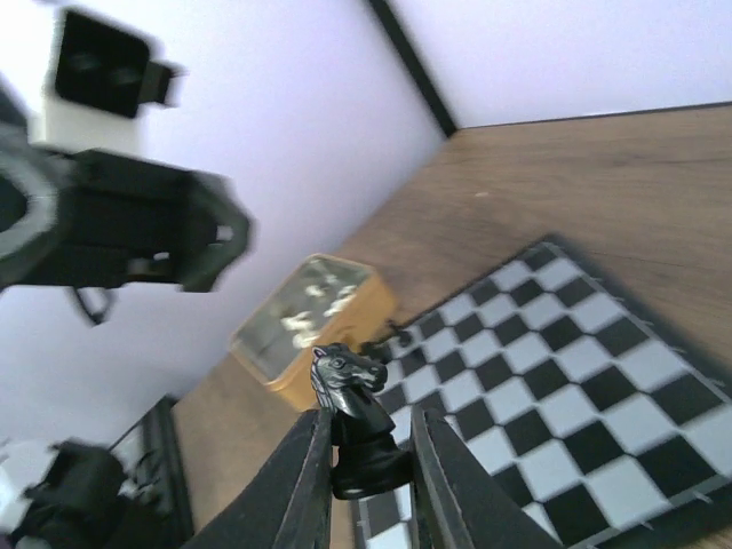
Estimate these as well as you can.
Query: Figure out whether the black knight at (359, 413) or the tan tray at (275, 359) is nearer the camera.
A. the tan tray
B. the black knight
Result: B
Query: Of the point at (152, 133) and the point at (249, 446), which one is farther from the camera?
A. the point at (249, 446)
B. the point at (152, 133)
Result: B
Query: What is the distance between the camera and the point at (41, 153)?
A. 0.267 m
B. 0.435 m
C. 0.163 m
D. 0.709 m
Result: C
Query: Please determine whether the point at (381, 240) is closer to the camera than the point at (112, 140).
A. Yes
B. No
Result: B
